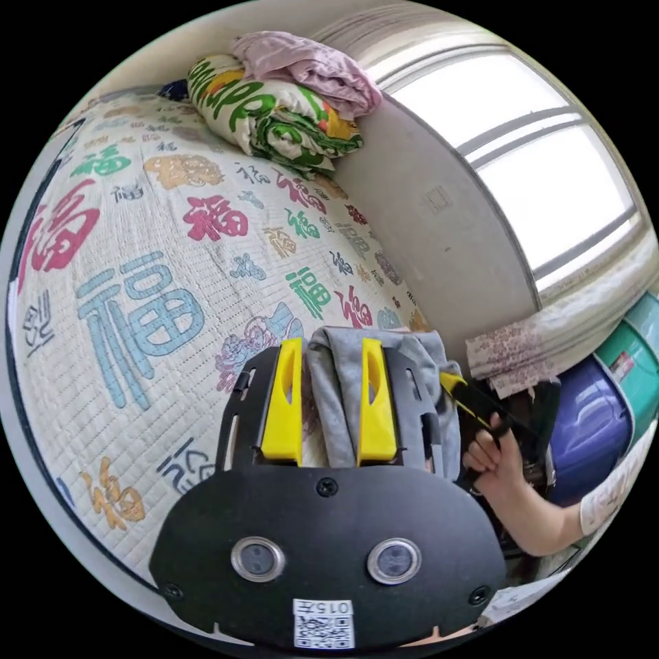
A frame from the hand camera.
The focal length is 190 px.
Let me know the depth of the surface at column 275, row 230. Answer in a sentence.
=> Seen from the camera, the surface at column 275, row 230 lies at a depth of 14.8 inches.
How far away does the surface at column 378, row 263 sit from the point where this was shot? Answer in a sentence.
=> The photo places the surface at column 378, row 263 at a depth of 31.3 inches.
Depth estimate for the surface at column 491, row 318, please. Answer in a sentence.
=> From the lens, the surface at column 491, row 318 is about 32.1 inches away.
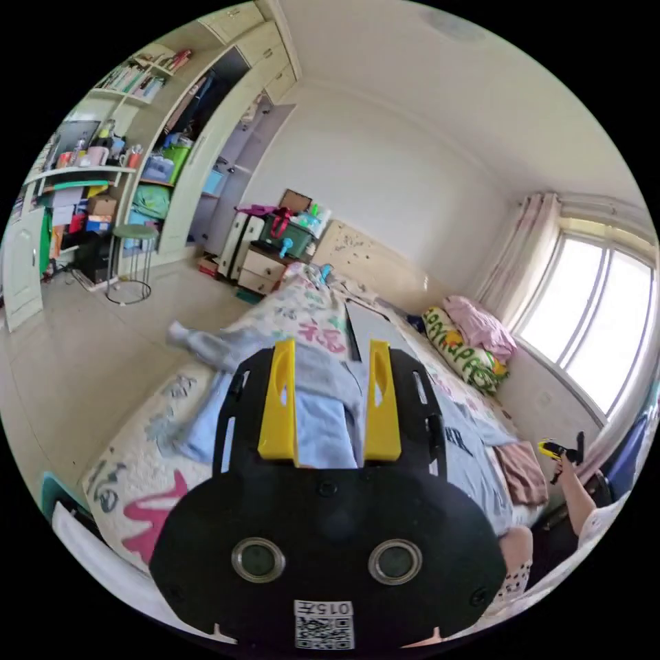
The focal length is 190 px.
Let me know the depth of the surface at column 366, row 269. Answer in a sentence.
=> Seen from the camera, the surface at column 366, row 269 lies at a depth of 98.3 inches.
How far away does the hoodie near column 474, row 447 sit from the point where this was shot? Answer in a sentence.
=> The photo places the hoodie near column 474, row 447 at a depth of 25.1 inches.
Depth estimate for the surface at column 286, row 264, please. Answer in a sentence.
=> From the lens, the surface at column 286, row 264 is about 76.2 inches away.
